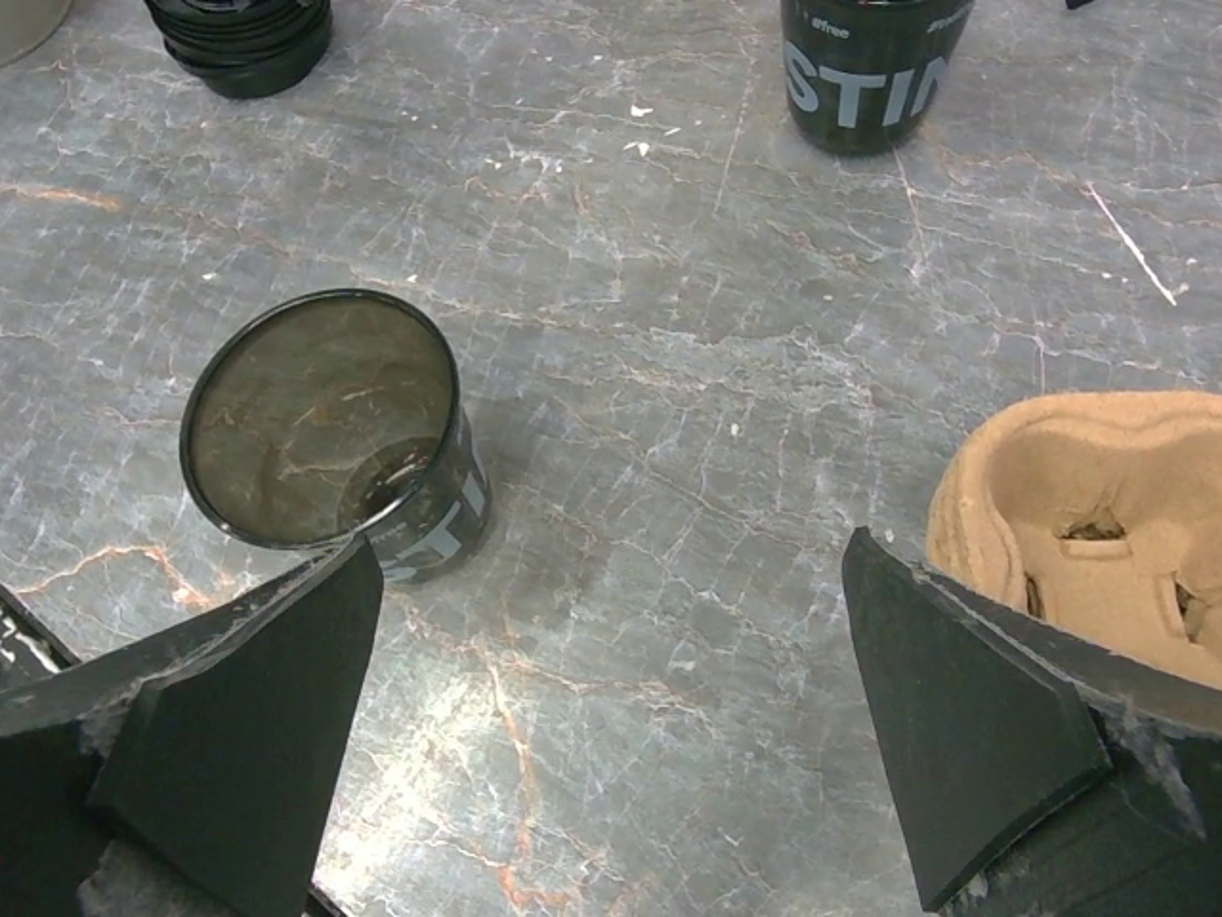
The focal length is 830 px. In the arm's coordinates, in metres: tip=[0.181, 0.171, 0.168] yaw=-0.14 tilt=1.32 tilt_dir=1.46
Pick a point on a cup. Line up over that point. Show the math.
Cup: pixel (867, 46)
Spot straight below the gripper: (670, 697)
Error right in the picture ≈ 0.087 m
Error up in the picture ≈ 0.229 m
Picture right, in the arm's axes = (cos(yaw), sin(yaw)) = (cos(-0.14), sin(-0.14)) = (0.990, -0.140)
Picture up, in the arm's axes = (-sin(yaw), cos(yaw)) = (0.140, 0.990)
Move = error right × picture right + error up × picture up = 0.087 × (0.990, -0.140) + 0.229 × (0.140, 0.990) = (0.118, 0.215) m
Target = tip + move = (0.181, 0.171) + (0.118, 0.215) = (0.299, 0.386) m
Length of the move = √(0.118² + 0.215²) = 0.245 m
Already lined up (within 0.02 m)? 0.245 ≥ 0.02, so no
